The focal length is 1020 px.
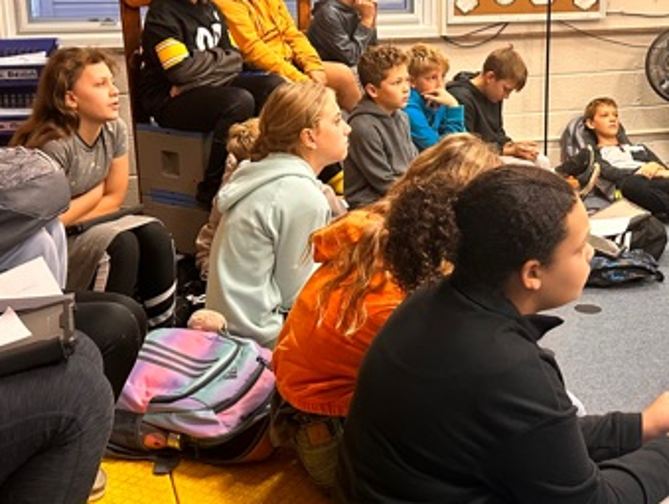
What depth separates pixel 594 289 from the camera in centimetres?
397

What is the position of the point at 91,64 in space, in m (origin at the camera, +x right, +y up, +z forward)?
(-0.69, 0.54, 2.91)

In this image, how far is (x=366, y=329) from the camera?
188 centimetres

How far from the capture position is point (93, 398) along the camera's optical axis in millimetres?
1388

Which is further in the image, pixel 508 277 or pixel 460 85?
pixel 460 85

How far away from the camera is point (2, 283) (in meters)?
2.03

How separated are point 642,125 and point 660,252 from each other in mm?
1892

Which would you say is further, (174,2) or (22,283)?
(174,2)

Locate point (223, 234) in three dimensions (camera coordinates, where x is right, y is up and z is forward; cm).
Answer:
(-28, 5, 260)

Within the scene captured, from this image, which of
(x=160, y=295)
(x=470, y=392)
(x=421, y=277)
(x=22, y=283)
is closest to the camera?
(x=470, y=392)

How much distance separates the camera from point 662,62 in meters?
5.40

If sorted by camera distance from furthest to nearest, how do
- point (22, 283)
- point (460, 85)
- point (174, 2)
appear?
point (460, 85) > point (174, 2) > point (22, 283)

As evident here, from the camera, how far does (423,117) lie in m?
4.28

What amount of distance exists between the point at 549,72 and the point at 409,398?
4.57 metres

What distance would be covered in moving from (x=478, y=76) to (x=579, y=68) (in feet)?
3.22

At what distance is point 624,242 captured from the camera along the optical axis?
163 inches

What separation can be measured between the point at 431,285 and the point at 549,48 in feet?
14.5

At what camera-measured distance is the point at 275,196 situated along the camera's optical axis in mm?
2563

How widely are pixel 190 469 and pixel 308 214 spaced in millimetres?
705

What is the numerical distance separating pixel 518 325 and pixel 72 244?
160cm

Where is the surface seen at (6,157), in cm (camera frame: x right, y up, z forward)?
(-71, 21, 222)

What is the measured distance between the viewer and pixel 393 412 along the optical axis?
4.69 ft

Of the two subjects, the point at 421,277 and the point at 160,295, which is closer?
the point at 421,277
